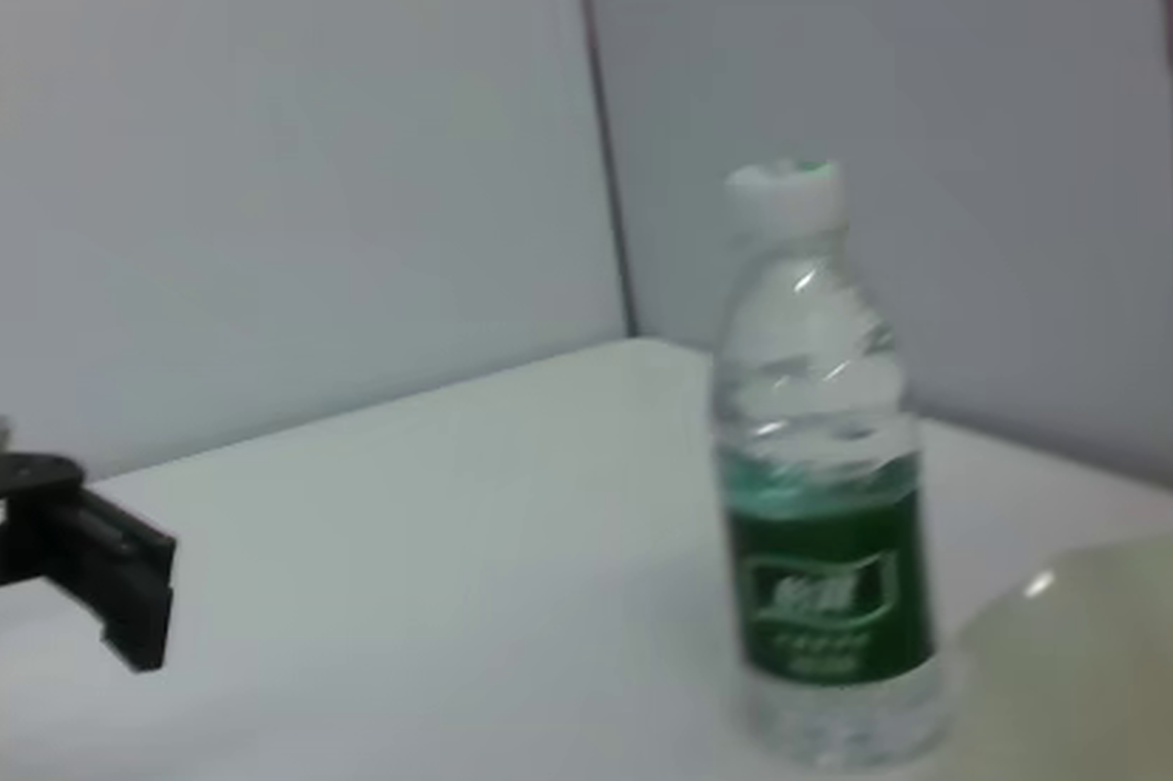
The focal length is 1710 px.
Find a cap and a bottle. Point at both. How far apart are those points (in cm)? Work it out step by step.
Cap: at (785, 197), depth ≈ 47.2 cm
Bottle: at (816, 430), depth ≈ 48.1 cm
Offset in the image plane ≈ 6.5 cm
Depth offset = 48.1 - 47.2 = 0.9 cm
Distance = √(offset in the image plane² + depth offset²) = √(6.5² + 0.9²) = 6.6 cm
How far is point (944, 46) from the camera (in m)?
0.740
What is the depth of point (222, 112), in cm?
89.8
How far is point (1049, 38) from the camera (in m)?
0.687
